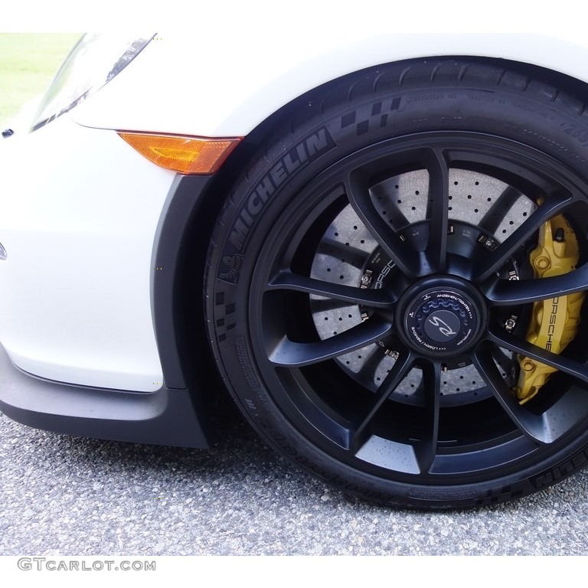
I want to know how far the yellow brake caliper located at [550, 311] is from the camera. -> That's 55.9 inches.
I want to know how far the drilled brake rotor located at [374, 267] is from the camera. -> That's 55.4 inches.
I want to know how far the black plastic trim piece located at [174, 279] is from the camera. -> That's 51.6 inches.
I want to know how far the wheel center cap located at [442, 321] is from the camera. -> That's 52.7 inches.
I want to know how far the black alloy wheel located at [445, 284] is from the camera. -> That's 52.3 inches.
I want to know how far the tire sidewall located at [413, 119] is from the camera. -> That's 47.9 inches.
